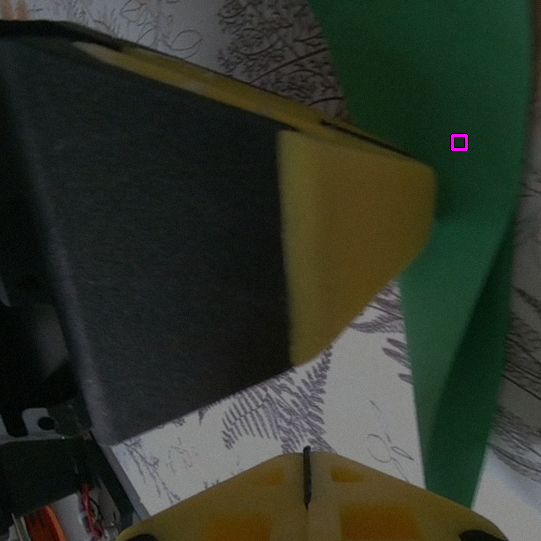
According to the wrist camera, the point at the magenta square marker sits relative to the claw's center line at 0.058 m up.
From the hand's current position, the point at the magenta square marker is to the right.
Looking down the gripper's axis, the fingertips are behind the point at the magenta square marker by 0.025 m.
